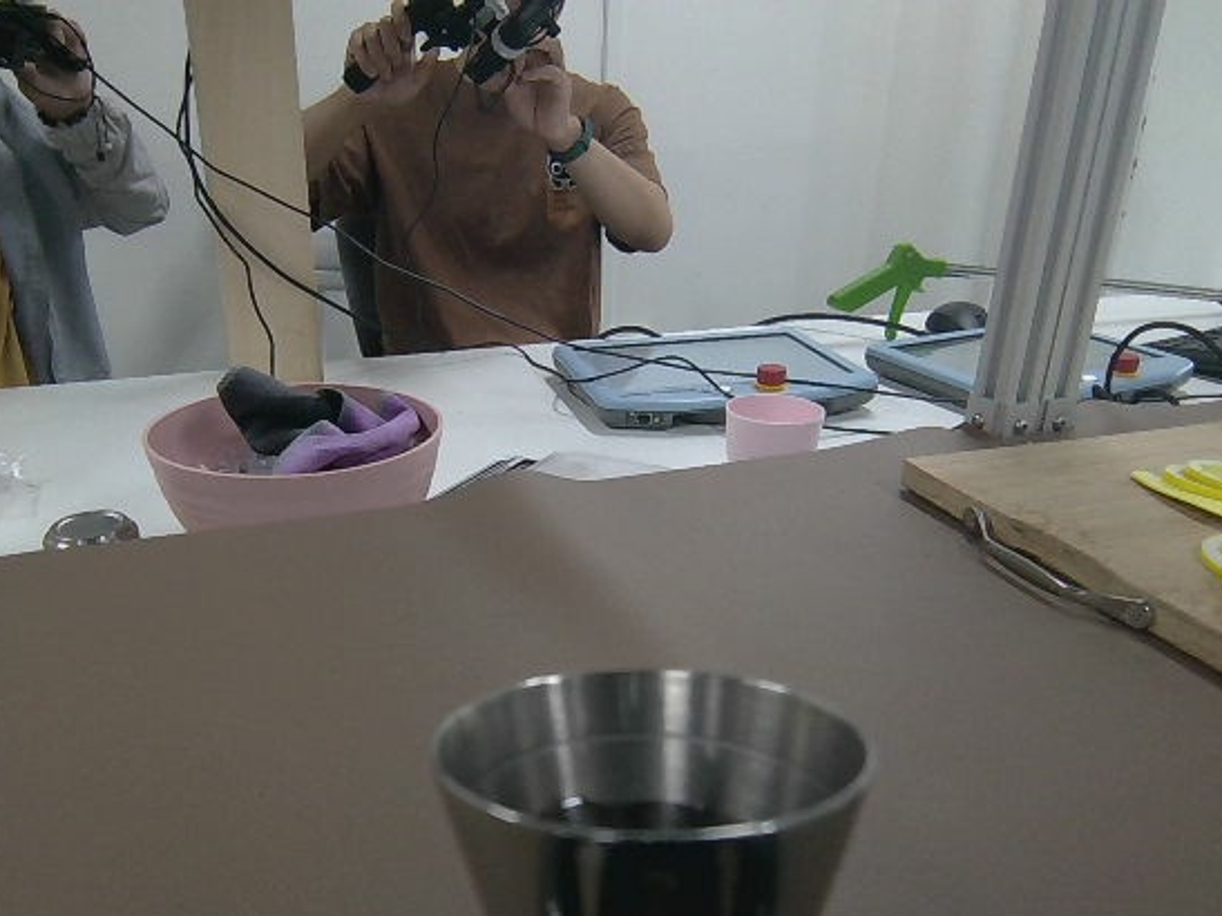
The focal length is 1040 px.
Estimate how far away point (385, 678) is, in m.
0.41
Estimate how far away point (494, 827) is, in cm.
15.8
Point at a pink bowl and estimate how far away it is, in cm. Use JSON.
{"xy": [193, 441], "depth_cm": 72.8}
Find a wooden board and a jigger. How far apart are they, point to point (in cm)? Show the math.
Wooden board: at (1066, 503), depth ≈ 53.3 cm
Jigger: at (635, 769), depth ≈ 19.7 cm
Difference in the image plane ≈ 25.4 cm
Depth difference = 53.3 - 19.7 = 33.6 cm
Total distance = √(difference in the image plane² + depth difference²) = √(25.4² + 33.6²) = 42.1 cm
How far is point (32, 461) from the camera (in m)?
0.90
